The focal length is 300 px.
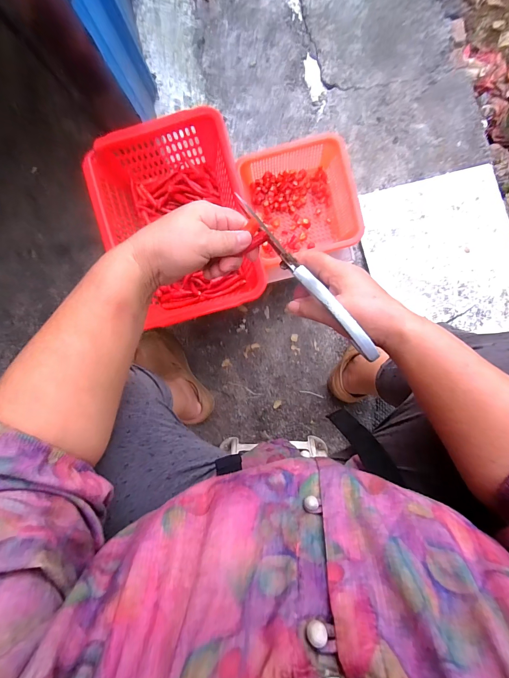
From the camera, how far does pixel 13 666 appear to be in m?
0.138

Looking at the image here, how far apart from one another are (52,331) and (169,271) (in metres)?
0.105

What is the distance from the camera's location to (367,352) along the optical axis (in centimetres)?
26.6

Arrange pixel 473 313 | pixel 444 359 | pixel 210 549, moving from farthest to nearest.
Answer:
pixel 473 313
pixel 444 359
pixel 210 549

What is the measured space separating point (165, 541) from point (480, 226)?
90.0 centimetres

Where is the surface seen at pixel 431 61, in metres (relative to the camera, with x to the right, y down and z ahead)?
(0.446, -0.698, 0.752)

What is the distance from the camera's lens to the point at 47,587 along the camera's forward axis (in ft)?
0.590

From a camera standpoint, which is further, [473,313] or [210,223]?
[473,313]

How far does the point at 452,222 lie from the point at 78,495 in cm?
88.3

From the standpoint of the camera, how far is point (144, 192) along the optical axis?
501 millimetres

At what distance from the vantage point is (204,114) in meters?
0.434

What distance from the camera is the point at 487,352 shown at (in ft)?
1.006

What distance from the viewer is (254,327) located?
0.742 metres

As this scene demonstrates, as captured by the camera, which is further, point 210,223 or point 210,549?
point 210,223

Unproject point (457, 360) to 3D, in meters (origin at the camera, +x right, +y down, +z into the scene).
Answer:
(0.163, 0.017, 0.241)

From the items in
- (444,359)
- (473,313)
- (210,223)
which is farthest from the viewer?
(473,313)

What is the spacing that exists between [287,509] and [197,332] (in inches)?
22.42

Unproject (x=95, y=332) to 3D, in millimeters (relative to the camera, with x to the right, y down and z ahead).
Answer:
(-129, -5, 244)

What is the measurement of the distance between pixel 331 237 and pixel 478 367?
1.134ft

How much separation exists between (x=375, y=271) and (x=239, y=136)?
47.5 cm

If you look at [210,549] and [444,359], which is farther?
[444,359]

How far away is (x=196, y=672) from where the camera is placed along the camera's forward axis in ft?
0.458

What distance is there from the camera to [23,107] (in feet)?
2.437
